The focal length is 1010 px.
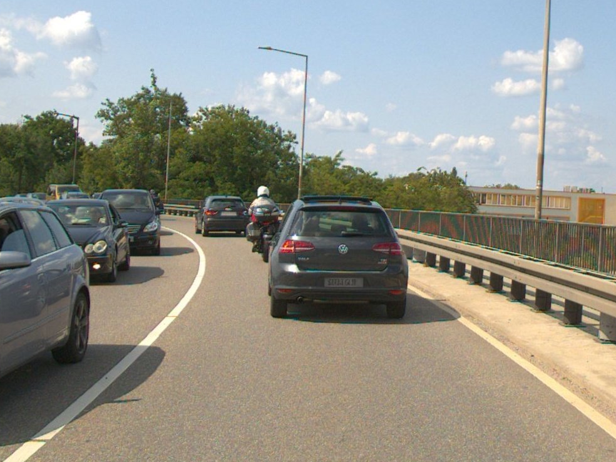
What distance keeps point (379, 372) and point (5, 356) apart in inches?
127

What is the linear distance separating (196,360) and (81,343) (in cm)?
108

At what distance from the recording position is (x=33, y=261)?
764cm

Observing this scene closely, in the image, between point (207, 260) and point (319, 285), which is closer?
point (319, 285)

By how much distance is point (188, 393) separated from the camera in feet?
26.8

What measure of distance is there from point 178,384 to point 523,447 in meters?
3.17

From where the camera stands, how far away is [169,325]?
40.2 feet

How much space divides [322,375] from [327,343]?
1.95 metres

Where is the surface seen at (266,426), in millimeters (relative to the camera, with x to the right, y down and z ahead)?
(-278, 1273, 6999)

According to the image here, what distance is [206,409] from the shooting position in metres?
7.51

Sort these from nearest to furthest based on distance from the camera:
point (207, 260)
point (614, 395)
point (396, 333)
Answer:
point (614, 395) → point (396, 333) → point (207, 260)

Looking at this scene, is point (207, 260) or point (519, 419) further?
point (207, 260)

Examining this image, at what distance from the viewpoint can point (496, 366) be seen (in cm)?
938

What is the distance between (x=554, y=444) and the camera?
249 inches

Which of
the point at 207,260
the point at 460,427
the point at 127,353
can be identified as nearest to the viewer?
the point at 460,427

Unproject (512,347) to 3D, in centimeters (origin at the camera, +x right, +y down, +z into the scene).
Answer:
(214, 117, 1048)

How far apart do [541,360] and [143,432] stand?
442 centimetres

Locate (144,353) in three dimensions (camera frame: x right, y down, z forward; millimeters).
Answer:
(-1600, 1147, 10150)

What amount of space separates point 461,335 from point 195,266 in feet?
36.5

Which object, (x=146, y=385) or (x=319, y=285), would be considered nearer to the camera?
(x=146, y=385)

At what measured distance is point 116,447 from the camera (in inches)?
253

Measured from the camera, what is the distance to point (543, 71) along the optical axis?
22955mm

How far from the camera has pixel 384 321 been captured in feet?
41.4
